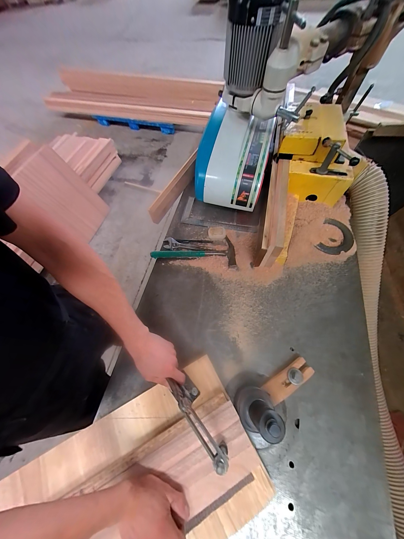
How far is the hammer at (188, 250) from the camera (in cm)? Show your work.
Opposite edges: (150, 253), (236, 262)
Actual span parallel to the image plane ≈ 30.5 cm
Span in the image = √((236 − 150)² + (262 − 253)²) = 86 px
Focal length ≈ 190 px
Depth = focal length × actual span / span in the image = 190 × 30.5 / 86 = 67.4 cm
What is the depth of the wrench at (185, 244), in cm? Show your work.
Opposite edges: (162, 243), (213, 244)
Actual span parallel to the image plane ≈ 18.2 cm
Span in the image = √((213 − 162)² + (244 − 243)²) = 51 px
Depth = focal length × actual span / span in the image = 190 × 18.2 / 51 = 67.8 cm
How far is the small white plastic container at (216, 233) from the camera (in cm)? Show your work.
Opposite edges: (207, 233), (226, 233)
Actual span parallel to the image plane ≈ 6.8 cm
Span in the image = 226 − 207 = 19 px
Depth = focal length × actual span / span in the image = 190 × 6.8 / 19 = 68.0 cm
